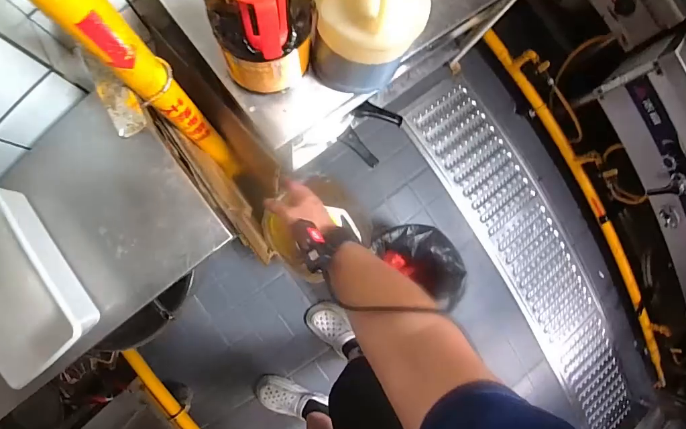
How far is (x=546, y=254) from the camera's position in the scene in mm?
1358

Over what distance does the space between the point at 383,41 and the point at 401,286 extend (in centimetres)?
26.4

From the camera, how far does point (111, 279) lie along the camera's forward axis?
0.500 meters

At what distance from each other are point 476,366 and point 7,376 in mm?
565

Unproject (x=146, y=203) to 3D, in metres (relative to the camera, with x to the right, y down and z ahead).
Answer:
(-0.264, -0.015, 0.511)

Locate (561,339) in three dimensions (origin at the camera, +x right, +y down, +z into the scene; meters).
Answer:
(0.842, 0.467, 1.356)

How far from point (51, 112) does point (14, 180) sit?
13.3cm

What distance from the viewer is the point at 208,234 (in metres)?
0.518

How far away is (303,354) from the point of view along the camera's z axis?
49.73 inches

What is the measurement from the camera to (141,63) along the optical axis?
0.397m

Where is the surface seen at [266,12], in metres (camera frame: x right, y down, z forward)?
(-0.063, -0.178, 0.326)

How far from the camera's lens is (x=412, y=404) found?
336 millimetres

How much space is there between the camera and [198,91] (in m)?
0.799

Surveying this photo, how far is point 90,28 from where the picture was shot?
27.9 cm

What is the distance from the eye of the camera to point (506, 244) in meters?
1.345
